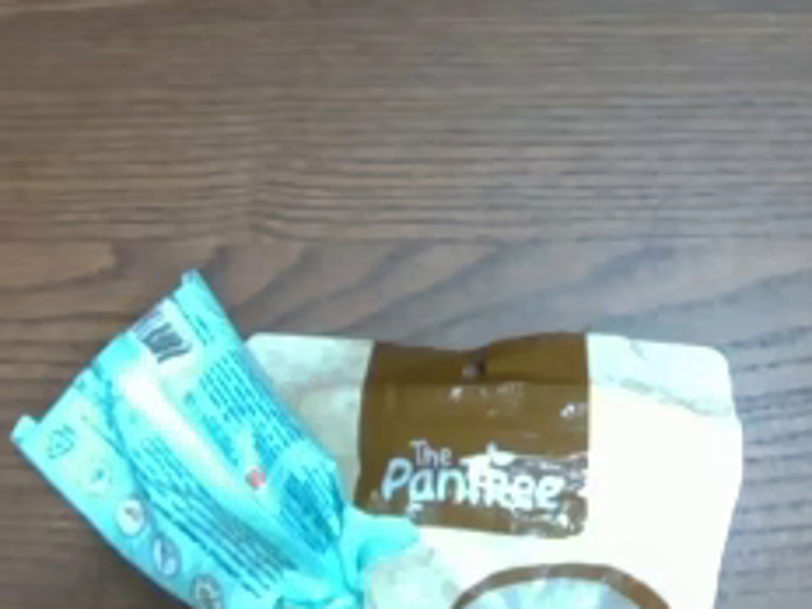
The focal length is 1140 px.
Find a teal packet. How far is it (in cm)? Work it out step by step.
Position in the image: (169, 449)
Edges: (137, 565), (296, 423)
Span in pixels = √((296 − 137)² + (565 − 423)²) = 213 px
True span ≈ 6.4 cm
Depth = focal length × true span / span in pixels = 1140 × 6.4 / 213 = 34.3 cm
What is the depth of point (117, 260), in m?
0.39
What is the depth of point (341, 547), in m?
0.31
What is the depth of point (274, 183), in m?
0.39
